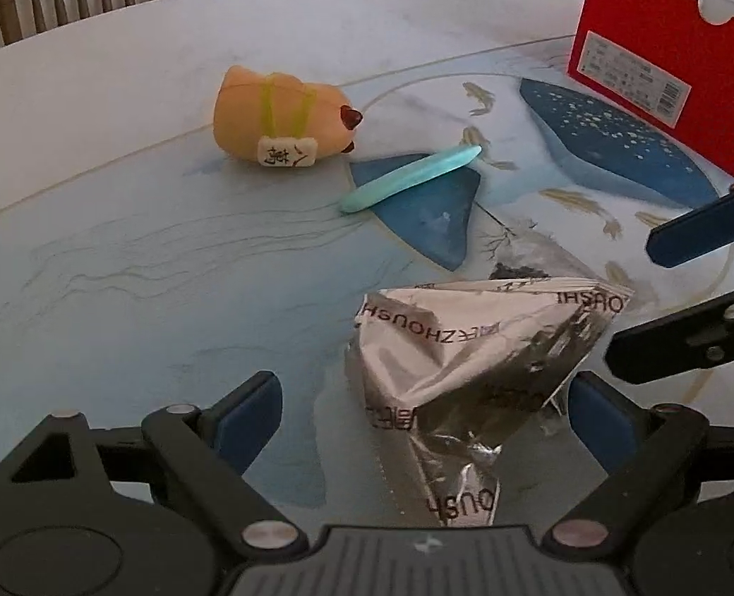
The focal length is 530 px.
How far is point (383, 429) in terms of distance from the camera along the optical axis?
138 millimetres

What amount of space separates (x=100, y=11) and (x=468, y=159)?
102.4cm

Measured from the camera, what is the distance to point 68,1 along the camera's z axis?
837mm

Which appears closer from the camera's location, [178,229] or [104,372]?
[104,372]

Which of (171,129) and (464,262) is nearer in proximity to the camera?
(464,262)

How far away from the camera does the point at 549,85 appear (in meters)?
0.380

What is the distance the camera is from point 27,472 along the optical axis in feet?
0.241

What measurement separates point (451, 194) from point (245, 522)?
231mm

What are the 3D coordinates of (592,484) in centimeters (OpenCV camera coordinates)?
(7.7, 6.8, 16.7)

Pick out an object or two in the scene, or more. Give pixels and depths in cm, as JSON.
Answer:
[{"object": "table", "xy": [79, 221], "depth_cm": 24.4}, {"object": "orange plush toy", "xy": [284, 125], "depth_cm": 25.0}, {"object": "open red box", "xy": [706, 94], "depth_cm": 30.2}, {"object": "crumpled silver foil wrapper", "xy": [474, 348], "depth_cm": 13.8}, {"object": "teal stick", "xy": [411, 178], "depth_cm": 27.0}]

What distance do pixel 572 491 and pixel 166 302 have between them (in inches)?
6.86

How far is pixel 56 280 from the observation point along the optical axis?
8.58 inches

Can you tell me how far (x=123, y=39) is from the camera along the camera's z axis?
1.327ft

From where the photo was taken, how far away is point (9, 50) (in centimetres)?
40.0

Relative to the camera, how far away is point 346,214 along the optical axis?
0.257 meters

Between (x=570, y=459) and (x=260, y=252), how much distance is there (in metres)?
0.157

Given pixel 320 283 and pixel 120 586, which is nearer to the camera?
pixel 120 586

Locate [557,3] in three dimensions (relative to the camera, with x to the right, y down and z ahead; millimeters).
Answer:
(233, -369, 561)
